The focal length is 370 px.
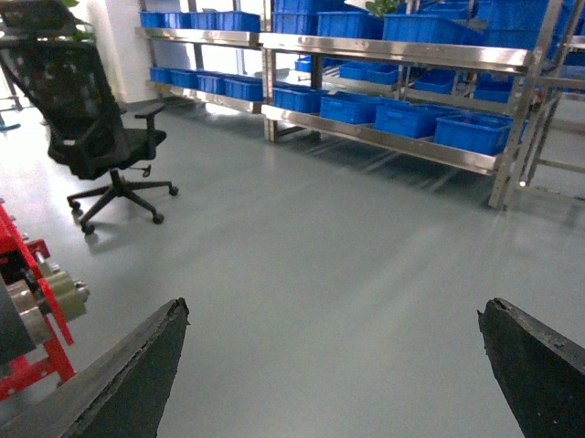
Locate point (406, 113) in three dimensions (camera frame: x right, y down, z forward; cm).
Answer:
(68.4, -72.4, 233.7)

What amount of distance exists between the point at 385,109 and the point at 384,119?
71 millimetres

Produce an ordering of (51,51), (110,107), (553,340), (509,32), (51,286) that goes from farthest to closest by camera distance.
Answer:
(509,32) > (110,107) > (51,51) > (51,286) > (553,340)

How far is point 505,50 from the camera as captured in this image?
1.794 meters

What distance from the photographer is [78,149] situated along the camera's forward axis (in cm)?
176.5

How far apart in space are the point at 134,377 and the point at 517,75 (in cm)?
251.3

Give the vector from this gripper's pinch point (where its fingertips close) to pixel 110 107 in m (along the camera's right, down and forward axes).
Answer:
(-0.910, -0.595, 1.643)

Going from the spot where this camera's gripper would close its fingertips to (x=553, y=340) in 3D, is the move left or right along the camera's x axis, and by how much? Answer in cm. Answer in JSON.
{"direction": "right", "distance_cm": 4.7}

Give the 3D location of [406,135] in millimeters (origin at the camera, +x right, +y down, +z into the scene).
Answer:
(697, -595, 2384)

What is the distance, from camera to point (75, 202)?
2158 millimetres

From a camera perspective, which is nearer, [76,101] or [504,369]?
[504,369]

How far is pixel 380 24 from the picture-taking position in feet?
7.806

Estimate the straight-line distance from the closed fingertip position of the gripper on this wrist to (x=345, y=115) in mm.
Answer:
2625

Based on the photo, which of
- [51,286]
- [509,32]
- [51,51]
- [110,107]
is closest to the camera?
[51,286]

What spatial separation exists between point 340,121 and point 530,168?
1.385m

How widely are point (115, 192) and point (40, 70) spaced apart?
0.719 metres

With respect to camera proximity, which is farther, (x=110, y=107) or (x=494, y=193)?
(x=494, y=193)

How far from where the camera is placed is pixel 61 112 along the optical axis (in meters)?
1.747

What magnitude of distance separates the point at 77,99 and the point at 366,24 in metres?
1.719

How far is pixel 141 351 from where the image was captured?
76 mm

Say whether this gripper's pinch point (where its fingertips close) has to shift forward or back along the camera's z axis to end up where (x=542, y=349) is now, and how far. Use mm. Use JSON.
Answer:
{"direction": "back", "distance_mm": 22}

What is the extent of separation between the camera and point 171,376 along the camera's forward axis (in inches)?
3.56

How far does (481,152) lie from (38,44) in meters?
2.218

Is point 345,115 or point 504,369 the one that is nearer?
point 504,369

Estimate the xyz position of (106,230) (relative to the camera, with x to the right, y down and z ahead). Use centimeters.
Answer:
(-106.1, 2.1, 201.8)

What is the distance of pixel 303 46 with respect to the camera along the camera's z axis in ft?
8.483

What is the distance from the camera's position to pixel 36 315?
0.447 m
